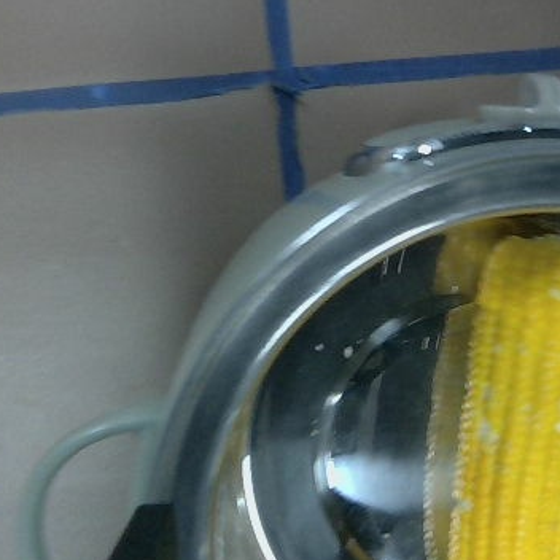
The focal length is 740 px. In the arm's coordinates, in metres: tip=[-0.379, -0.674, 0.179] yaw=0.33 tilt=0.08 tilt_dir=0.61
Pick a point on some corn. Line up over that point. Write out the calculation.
Corn: pixel (551, 303)
Going straight down, the gripper lands at: (346, 376)
Error right in the image ≈ 0.066 m
Error up in the image ≈ 0.033 m
Image right, in the arm's axes = (cos(yaw), sin(yaw)) = (cos(0.33), sin(0.33)) = (0.946, 0.324)
Image up, in the arm's axes = (-sin(yaw), cos(yaw)) = (-0.324, 0.946)
Move = error right × image right + error up × image up = 0.066 × (0.946, 0.324) + 0.033 × (-0.324, 0.946) = (0.052, 0.053) m
Goal = tip + move = (-0.379, -0.674) + (0.052, 0.053) = (-0.327, -0.621) m
Length of the move = √(0.052² + 0.053²) = 0.074 m
Lined up before the move (within 0.02 m)? 0.074 ≥ 0.02, so no
